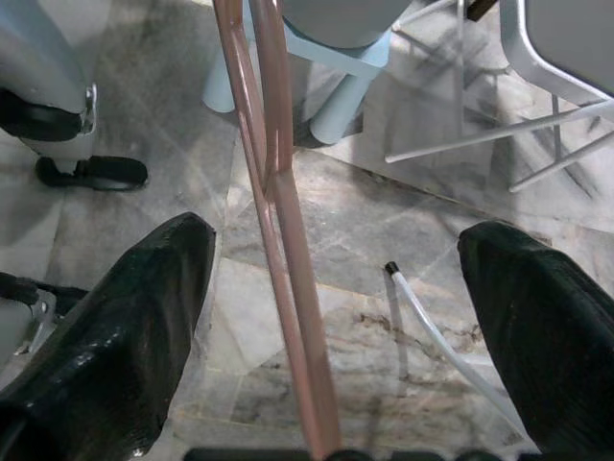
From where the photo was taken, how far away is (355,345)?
0.92 meters

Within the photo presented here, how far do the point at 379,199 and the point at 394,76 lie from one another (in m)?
0.36

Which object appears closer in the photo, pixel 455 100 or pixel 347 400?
pixel 347 400

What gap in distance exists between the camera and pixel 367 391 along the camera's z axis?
90.4cm

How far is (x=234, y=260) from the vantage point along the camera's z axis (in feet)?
2.84

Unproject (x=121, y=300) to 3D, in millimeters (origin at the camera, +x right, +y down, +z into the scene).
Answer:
(-30, 12, 64)

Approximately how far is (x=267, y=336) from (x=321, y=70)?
2.241 feet

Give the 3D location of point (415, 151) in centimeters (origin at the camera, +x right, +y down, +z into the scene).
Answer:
(27.3, -18.4, 97.0)

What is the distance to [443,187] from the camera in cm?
107.6

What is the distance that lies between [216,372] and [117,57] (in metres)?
0.72

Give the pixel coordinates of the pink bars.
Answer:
(273, 172)

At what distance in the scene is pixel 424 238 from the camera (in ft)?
3.37

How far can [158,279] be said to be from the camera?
0.234 ft

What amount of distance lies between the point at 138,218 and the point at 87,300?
82.1 centimetres

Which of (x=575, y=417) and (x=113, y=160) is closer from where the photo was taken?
(x=575, y=417)

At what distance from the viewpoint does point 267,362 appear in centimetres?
84.5

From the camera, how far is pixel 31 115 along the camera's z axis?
451mm

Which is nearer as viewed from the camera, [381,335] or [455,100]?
[381,335]
